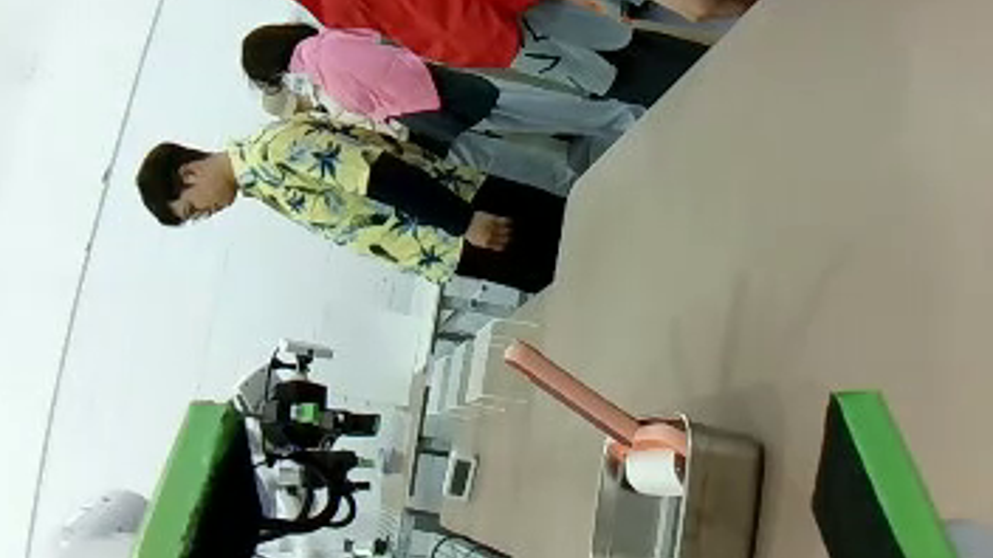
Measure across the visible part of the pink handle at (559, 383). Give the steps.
Physical span ≈ 10.7 cm
Edge pixels: (508, 348), (633, 435)
Apparent span = sqrt((633 - 508)^2 + (435 - 348)^2) = 152 px
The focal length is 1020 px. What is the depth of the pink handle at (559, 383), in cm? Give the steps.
Depth = focal length * physical span / apparent span = 1020 * 10.7 / 152 = 71.8 cm
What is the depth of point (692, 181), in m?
0.894
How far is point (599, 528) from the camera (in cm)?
75.4
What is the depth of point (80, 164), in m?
4.341
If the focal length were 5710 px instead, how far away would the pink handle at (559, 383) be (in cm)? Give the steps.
Depth = focal length * physical span / apparent span = 5710 * 10.7 / 152 = 402.0 cm
